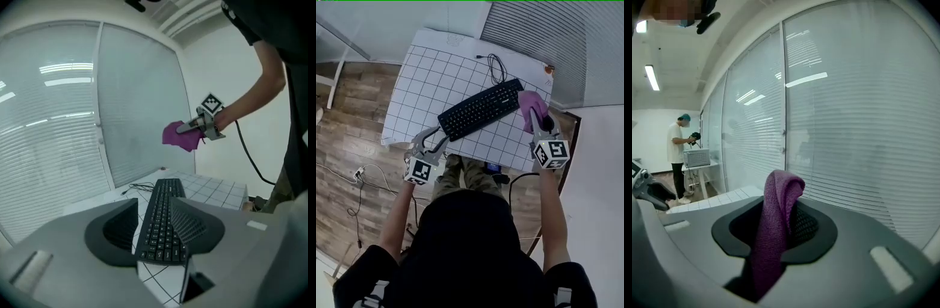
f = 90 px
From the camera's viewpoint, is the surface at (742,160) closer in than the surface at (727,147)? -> yep
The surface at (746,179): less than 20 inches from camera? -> nope
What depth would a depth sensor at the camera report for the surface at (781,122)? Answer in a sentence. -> Along the camera's viewing axis, the surface at (781,122) is 21.6 inches out.
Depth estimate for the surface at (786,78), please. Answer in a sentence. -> The z-distance from the camera to the surface at (786,78) is 19.3 inches.
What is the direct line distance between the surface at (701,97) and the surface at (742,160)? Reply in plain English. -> Straight-line distance, the surface at (701,97) to the surface at (742,160): 165.4 inches.
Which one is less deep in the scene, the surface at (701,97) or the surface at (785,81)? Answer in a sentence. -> Between the surface at (701,97) and the surface at (785,81), the one that comes first in depth is the surface at (785,81).
